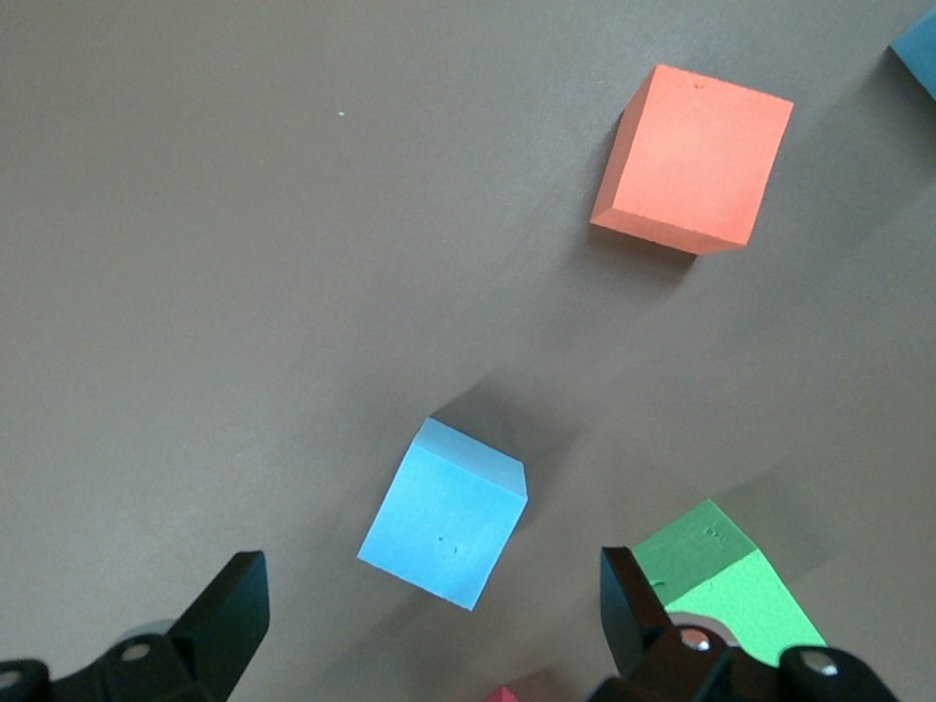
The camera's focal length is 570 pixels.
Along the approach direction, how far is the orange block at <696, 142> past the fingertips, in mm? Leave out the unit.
87
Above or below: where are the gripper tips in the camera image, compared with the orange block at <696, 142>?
below
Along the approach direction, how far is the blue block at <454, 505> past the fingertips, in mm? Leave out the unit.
91
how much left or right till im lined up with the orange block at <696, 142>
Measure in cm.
right by 10.6
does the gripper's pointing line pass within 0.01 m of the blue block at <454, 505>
no
